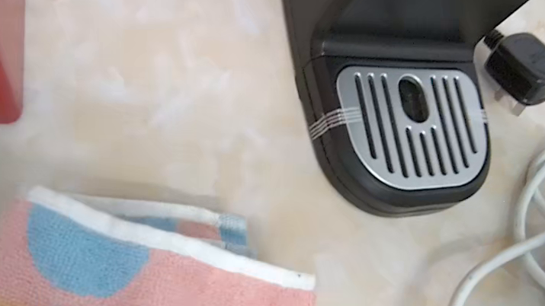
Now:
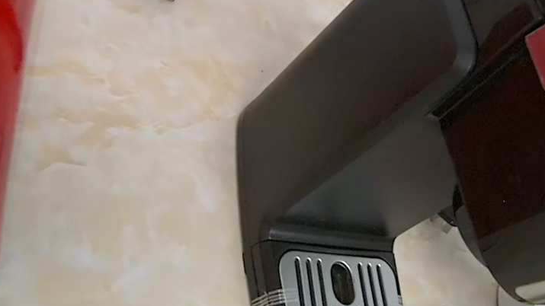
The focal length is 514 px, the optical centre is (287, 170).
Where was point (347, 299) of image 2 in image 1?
[420, 117]
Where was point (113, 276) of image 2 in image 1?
[152, 109]
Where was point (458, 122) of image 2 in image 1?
out of view
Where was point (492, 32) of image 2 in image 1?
out of view
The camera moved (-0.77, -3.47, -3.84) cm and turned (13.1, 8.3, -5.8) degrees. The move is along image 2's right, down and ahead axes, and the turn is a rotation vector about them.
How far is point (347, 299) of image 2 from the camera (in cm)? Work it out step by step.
Match in image 1: (420, 117)
Lens distortion: small, but non-square pixels can throw off triangulation
Estimated depth ≈ 34.4 cm
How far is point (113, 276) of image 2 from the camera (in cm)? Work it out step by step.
Match in image 1: (152, 109)
Lens distortion: small, but non-square pixels can throw off triangulation
Estimated depth ≈ 28.3 cm
